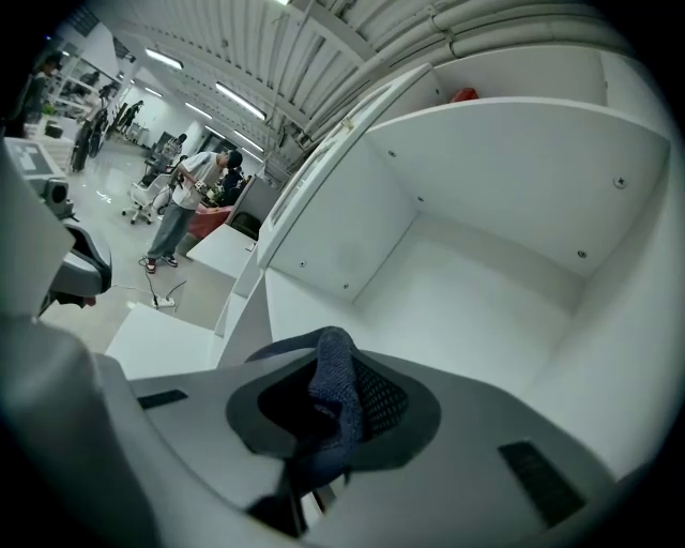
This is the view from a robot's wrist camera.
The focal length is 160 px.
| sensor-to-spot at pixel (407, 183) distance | 30.9 cm |
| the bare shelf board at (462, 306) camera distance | 24.3 cm |
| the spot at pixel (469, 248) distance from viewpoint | 26.8 cm |
